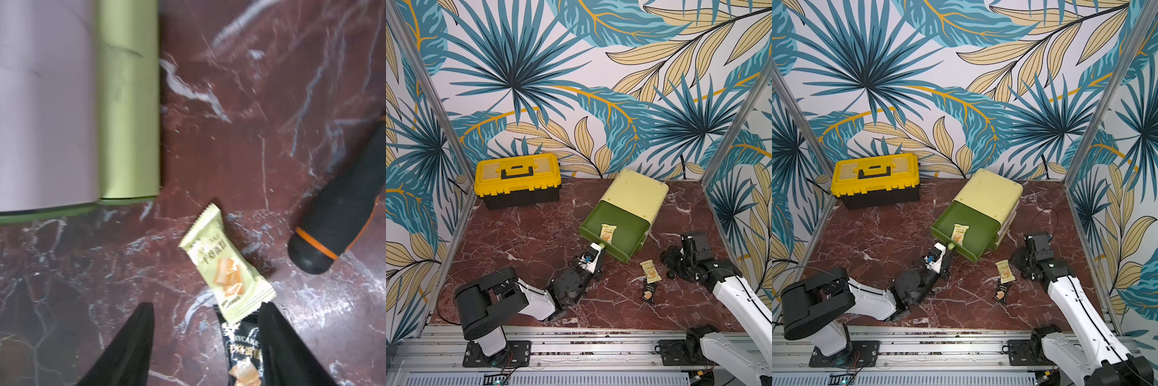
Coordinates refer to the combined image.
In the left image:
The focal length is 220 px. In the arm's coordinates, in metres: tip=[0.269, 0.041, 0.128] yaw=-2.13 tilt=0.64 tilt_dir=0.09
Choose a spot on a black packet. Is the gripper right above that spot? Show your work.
Black packet: pixel (242, 354)
Going straight down, the gripper lands at: (257, 253)
Offset right in the image ≈ -0.011 m
Offset up in the image ≈ -0.081 m
Image right, in the arm's axes = (cos(yaw), sin(yaw)) = (cos(-2.13), sin(-2.13)) = (-0.531, -0.848)
Image up, in the arm's axes = (-sin(yaw), cos(yaw)) = (0.848, -0.531)
Move = offset right * image right + offset up * image up = -0.011 * (-0.531, -0.848) + (-0.081) * (0.848, -0.531) = (-0.063, 0.052) m
New position = tip + move = (0.269, 0.041) + (-0.063, 0.052) = (0.206, 0.093) m
Distance to move = sqrt((-0.063)^2 + 0.052^2) = 0.082 m
Lined up (within 0.02 m)? 0.082 >= 0.02, so no
